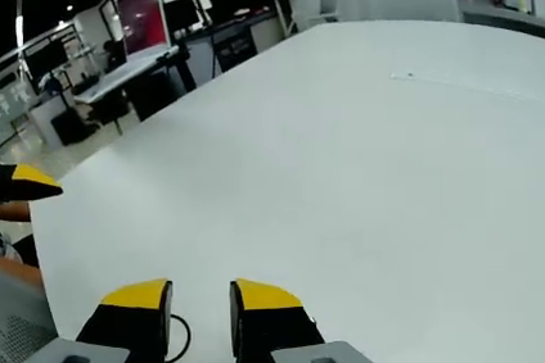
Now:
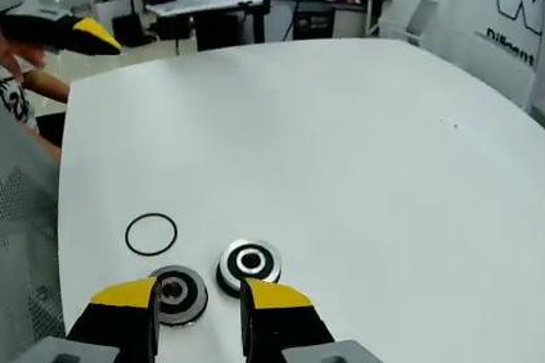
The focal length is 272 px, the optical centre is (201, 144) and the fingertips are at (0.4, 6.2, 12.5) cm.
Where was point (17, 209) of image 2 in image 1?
[27, 350]
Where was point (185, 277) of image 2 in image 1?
out of view
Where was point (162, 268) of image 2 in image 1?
out of view
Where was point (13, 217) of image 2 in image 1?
[26, 353]
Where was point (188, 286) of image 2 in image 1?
out of view
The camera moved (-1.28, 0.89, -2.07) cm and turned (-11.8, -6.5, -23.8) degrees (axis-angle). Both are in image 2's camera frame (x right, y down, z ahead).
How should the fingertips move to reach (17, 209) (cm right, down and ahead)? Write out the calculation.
Same point in image 1: (27, 350)
Lens distortion: too large to triangulate
Depth ≈ 20.6 cm
Right of the camera ≈ -17.1 cm
Down from the camera ≈ 6.0 cm
From the fingertips = (right, down, depth) - fingertips = (-17.1, 6.0, 20.6) - (0.4, 6.2, 12.5) = (-17.5, -0.2, 8.1) cm
Between the fingers? no
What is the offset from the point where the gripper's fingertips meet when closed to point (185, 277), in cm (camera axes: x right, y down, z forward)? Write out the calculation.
Same point in image 1: out of view, so can't triangulate
Depth ≈ 15.9 cm
Right of the camera ≈ -1.0 cm
Down from the camera ≈ 8.5 cm
From the fingertips = (right, down, depth) - fingertips = (-1.0, 8.5, 15.9) - (0.4, 6.2, 12.5) = (-1.4, 2.3, 3.4) cm
Between the fingers? no
